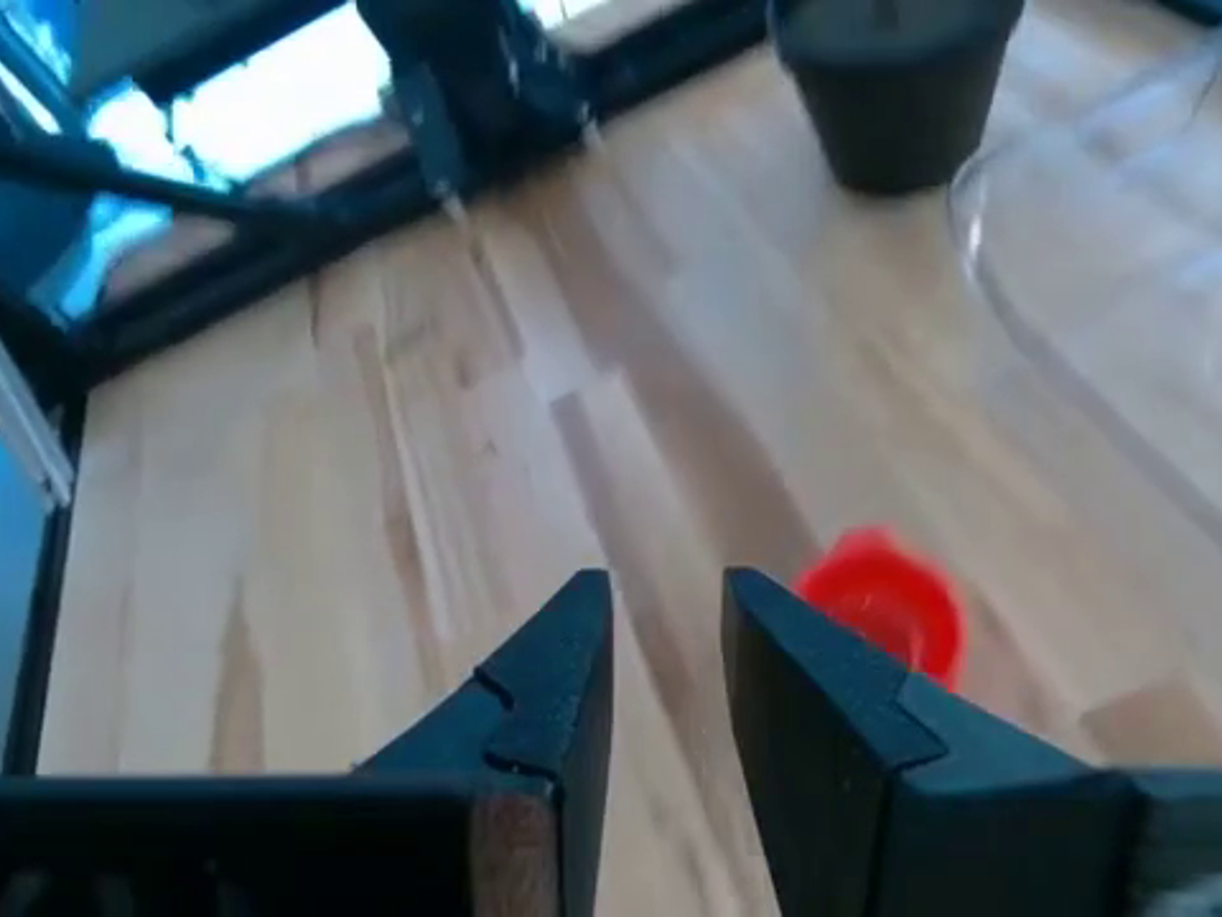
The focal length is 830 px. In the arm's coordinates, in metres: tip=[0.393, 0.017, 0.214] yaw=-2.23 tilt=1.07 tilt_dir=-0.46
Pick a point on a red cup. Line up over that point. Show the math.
Red cup: pixel (882, 594)
Where the gripper would land: (856, 909)
Gap right in the picture ~ 0.031 m
Gap up in the picture ~ 0.101 m
Picture right, in the arm's axes = (cos(yaw), sin(yaw)) = (cos(-2.23), sin(-2.23)) = (-0.612, -0.790)
Picture up, in the arm's axes = (-sin(yaw), cos(yaw)) = (0.790, -0.612)
Move = gap right * picture right + gap up * picture up = 0.031 * (-0.612, -0.790) + 0.101 * (0.790, -0.612) = (0.061, -0.086) m
Target = tip + move = (0.393, 0.017) + (0.061, -0.086) = (0.454, -0.069) m
Length of the move = sqrt(0.061**2 + (-0.086)**2) = 0.105 m
Lined up to begin with (within 0.02 m)? 0.105 >= 0.02, so no
